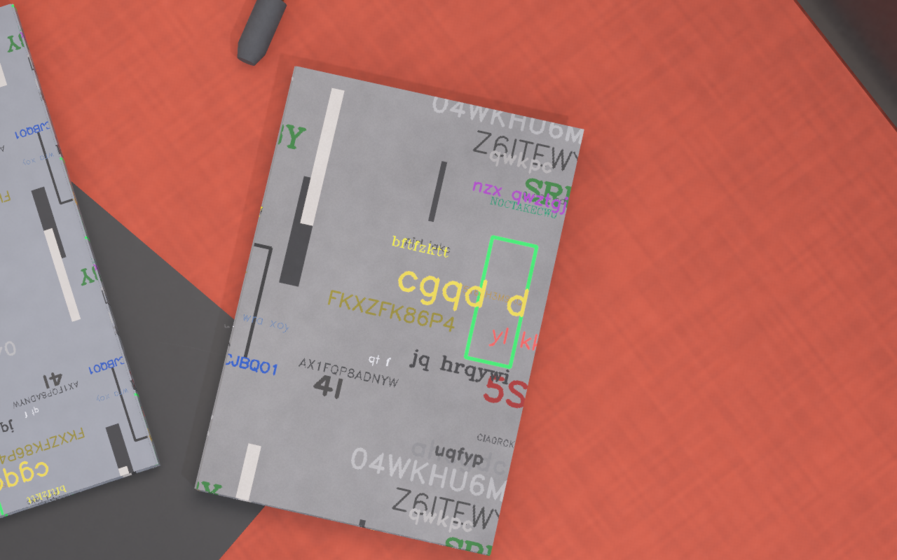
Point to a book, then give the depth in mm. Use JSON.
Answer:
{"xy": [390, 311], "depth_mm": 1224}

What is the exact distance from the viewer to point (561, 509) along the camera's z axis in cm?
123.0

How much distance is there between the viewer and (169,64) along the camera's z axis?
125.9 cm

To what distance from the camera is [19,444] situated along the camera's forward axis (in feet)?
4.00

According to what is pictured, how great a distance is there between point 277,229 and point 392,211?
57mm

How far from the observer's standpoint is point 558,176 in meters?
1.23

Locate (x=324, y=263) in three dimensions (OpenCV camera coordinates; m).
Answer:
(-0.061, -0.008, 1.227)

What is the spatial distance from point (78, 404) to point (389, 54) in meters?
0.23

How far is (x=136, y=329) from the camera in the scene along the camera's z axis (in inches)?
48.82

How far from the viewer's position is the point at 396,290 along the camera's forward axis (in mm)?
1226

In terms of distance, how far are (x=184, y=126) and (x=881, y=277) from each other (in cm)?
35.3

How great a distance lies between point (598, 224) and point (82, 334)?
0.26m

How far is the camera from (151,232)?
49.11 inches

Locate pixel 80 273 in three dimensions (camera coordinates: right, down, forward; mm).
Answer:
(-179, -3, 1232)

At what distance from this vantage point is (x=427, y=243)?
1.23 meters
